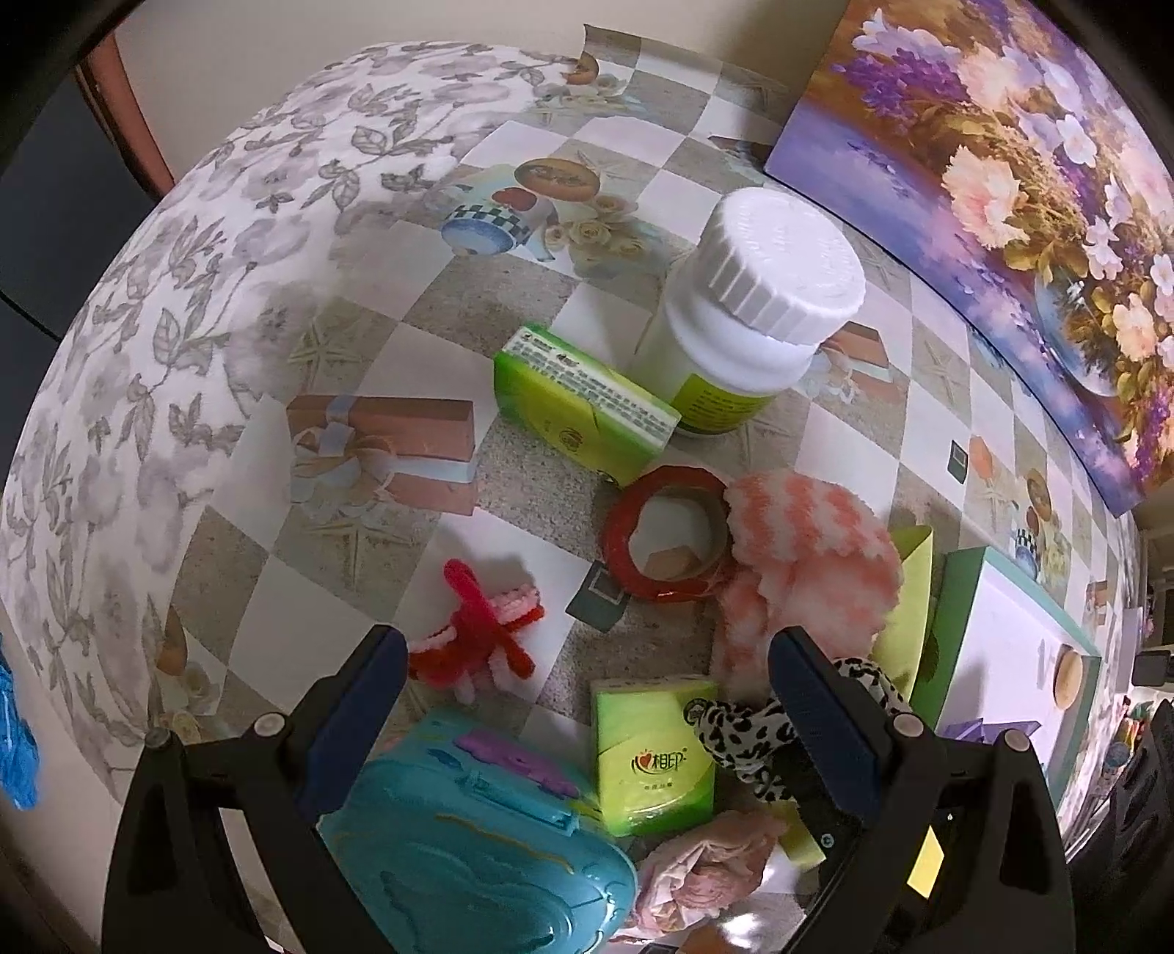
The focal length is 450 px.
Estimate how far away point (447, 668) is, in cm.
14.1
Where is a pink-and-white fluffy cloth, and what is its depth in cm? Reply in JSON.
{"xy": [817, 558], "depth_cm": 14.3}
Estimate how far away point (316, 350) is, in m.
0.181
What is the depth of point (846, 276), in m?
0.100
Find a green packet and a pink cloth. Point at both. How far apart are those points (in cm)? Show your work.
Green packet: at (588, 412), depth ≈ 14.1 cm
Pink cloth: at (711, 866), depth ≈ 13.4 cm
Gap across the image ≈ 18.4 cm
Depth gap = 14.1 - 13.4 = 0.7 cm
Straight-line distance = sqrt(gap across the image^2 + depth gap^2) = sqrt(18.4^2 + 0.7^2) = 18.4 cm
